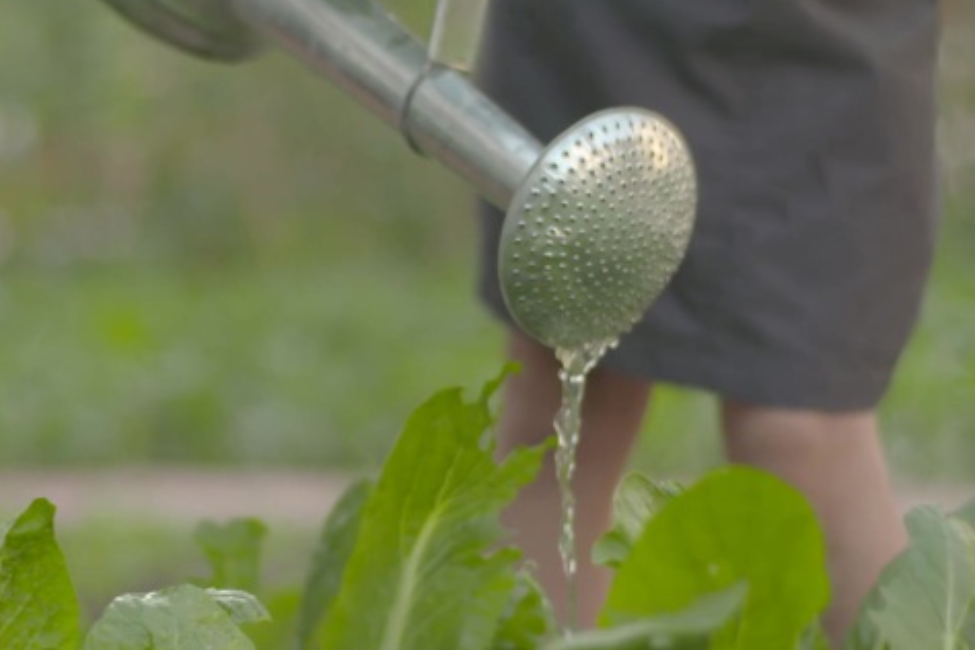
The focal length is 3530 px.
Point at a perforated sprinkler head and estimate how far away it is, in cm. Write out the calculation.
Position in the image: (597, 229)
Edge pixels: (539, 340), (657, 116)
Apparent size = √((657 − 539)² + (340 − 116)²) = 253 px
Actual size ≈ 13.1 cm
Distance = focal length × actual size / apparent size = 3530 × 13.1 / 253 = 182.8 cm
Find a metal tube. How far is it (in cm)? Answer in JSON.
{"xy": [385, 73], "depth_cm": 197.0}
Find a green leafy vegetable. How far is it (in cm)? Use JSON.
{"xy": [25, 614], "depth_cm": 176.2}
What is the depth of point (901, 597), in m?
1.741
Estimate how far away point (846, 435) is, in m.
2.466
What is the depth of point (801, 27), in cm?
240.5
